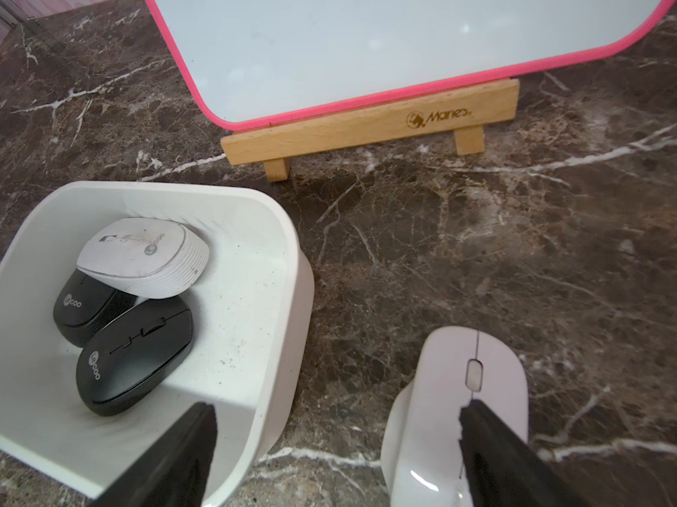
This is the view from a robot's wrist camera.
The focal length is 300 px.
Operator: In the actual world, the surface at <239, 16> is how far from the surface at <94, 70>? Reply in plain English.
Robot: Straight-line distance, the surface at <239, 16> to the surface at <94, 70>: 38.7 cm.
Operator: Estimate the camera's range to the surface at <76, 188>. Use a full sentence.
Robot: The scene depth at the surface at <76, 188> is 23.5 cm.
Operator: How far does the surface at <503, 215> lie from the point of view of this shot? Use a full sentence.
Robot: The scene depth at the surface at <503, 215> is 20.6 cm.
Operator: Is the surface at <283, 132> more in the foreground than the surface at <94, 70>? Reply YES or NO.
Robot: YES.
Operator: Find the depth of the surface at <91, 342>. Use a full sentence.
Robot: The scene depth at the surface at <91, 342> is 22.2 cm.
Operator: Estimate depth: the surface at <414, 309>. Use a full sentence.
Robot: The surface at <414, 309> is at a depth of 20.2 cm.
